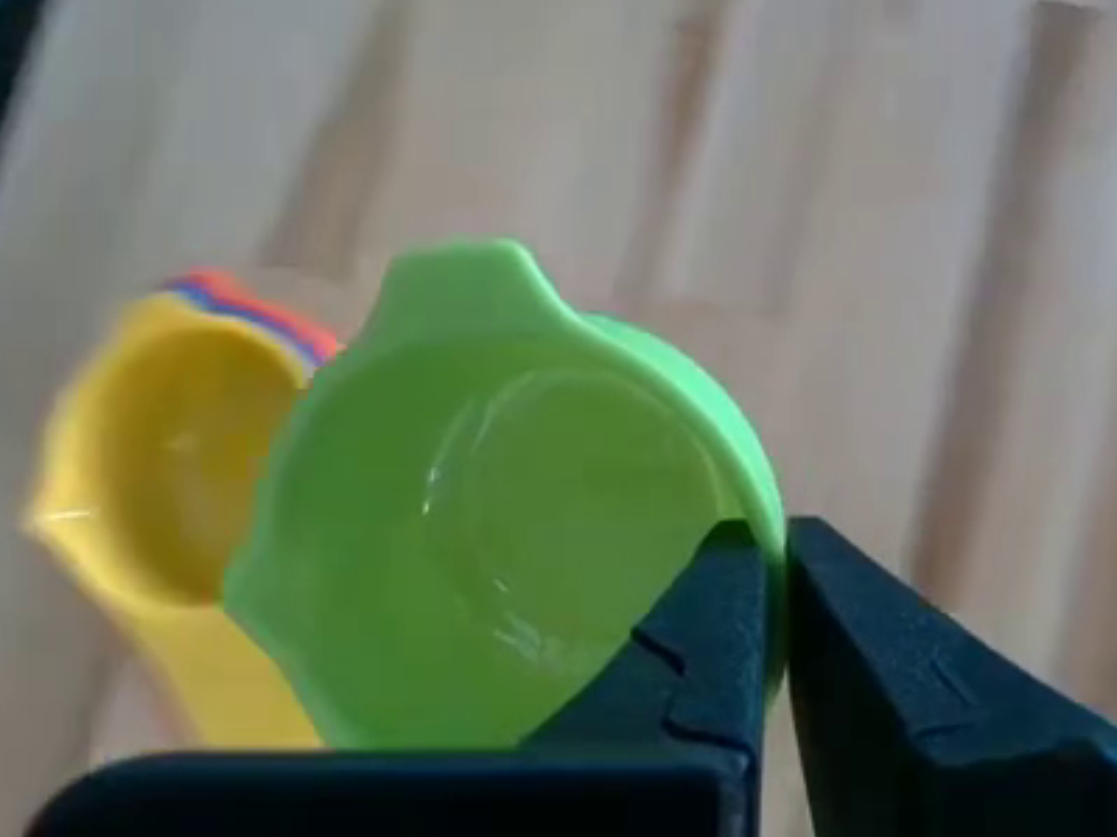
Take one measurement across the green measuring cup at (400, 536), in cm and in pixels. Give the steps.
Real size ≈ 6.8 cm
Opposite edges: (249, 634), (682, 355)
Apparent size = √((682 − 249)² + (634 − 355)²) = 515 px
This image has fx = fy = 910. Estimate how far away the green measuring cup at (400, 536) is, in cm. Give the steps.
Depth = focal length × real size ÷ apparent size = 910 × 6.8 ÷ 515 = 12.0 cm
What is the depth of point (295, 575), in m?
0.121
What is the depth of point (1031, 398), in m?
0.256
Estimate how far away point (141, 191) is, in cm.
29.3
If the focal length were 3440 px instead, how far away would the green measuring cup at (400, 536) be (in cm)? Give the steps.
Depth = focal length × real size ÷ apparent size = 3440 × 6.8 ÷ 515 = 45.4 cm
